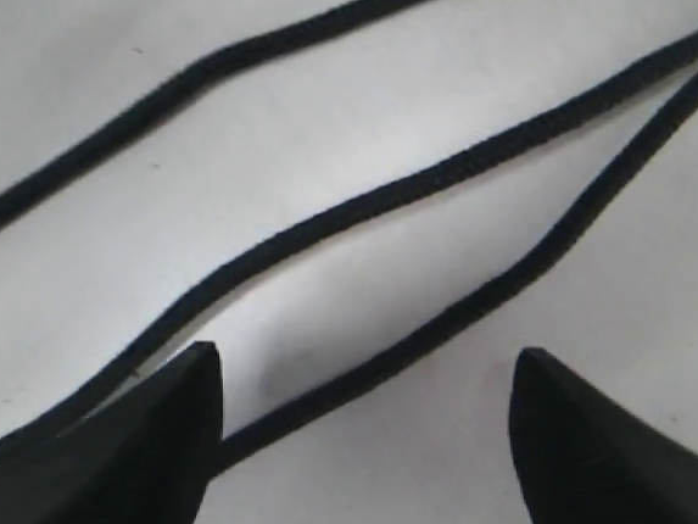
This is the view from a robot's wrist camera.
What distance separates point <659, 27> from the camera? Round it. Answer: ~16 cm
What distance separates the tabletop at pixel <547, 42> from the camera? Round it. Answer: ~16 cm
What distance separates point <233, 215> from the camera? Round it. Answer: ~16 cm
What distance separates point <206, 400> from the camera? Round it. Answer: ~11 cm
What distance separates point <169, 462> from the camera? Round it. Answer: ~9 cm
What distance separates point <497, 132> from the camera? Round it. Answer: ~16 cm
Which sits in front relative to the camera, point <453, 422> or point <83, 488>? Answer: Point <83, 488>
